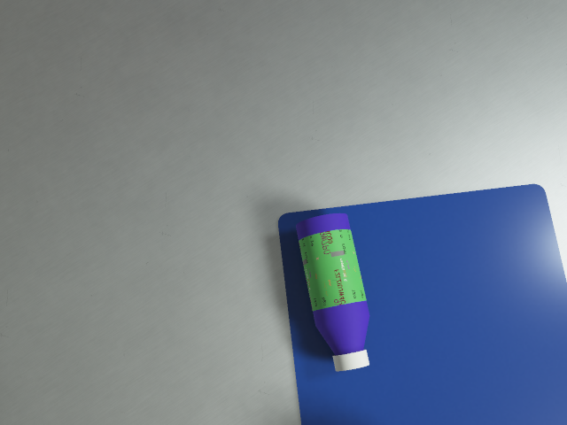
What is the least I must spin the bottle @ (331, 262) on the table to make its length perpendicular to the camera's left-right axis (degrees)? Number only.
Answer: 6
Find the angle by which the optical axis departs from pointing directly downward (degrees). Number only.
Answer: 13
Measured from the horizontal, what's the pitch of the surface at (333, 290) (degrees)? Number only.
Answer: 11
